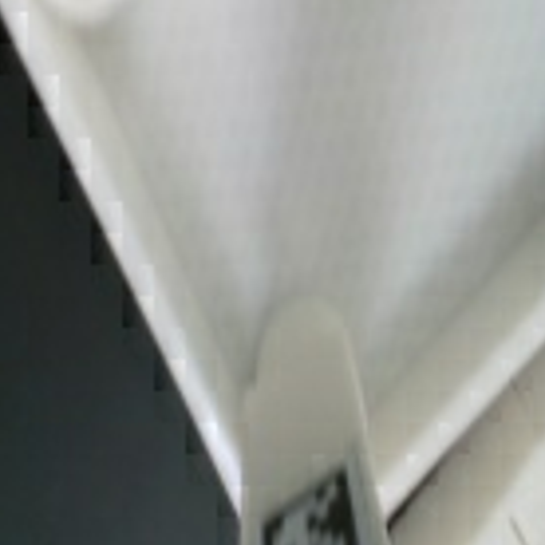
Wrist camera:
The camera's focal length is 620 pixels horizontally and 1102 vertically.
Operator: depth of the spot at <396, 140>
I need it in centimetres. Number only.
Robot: 19.2
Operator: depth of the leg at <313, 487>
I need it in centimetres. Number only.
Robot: 12.7
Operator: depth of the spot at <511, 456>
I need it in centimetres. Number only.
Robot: 18.9
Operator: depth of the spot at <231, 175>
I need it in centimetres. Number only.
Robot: 19.3
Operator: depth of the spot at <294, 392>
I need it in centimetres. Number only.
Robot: 16.4
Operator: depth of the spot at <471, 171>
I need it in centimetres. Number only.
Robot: 19.4
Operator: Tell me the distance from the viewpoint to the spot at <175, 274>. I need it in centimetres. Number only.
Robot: 18.4
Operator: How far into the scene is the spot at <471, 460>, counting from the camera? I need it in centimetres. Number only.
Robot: 20.0
